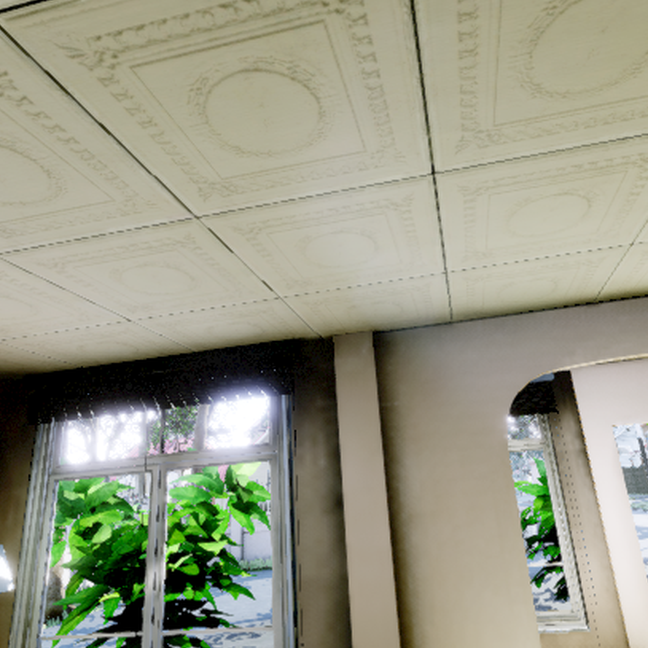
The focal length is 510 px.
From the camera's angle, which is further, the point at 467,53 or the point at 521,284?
the point at 521,284

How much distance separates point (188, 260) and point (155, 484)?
222cm

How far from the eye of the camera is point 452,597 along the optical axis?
3206 mm

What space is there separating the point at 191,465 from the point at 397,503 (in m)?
1.61

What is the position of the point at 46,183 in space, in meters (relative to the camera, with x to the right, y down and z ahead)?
(-1.00, -0.51, 1.94)

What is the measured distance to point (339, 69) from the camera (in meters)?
1.46

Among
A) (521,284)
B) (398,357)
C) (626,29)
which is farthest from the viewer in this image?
(398,357)

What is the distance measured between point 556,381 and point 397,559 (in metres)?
3.00

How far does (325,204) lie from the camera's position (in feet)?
7.01

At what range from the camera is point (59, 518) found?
5.12m

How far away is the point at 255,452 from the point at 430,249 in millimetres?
2165

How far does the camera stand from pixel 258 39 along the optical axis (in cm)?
136

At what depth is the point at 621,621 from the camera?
4.58 m

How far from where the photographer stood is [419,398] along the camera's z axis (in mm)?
3631

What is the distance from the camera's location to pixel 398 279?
294 centimetres

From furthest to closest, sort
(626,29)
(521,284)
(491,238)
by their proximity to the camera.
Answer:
(521,284) > (491,238) > (626,29)

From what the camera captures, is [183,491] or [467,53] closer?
[467,53]

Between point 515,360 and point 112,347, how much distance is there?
2.93m

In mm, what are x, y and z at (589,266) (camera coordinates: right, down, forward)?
(1574, -339, 2880)

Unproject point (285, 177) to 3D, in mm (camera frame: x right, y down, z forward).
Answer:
(-137, -557, 1947)

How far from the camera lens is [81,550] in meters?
4.90

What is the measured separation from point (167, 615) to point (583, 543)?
3941 millimetres

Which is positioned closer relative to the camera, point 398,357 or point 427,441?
point 427,441
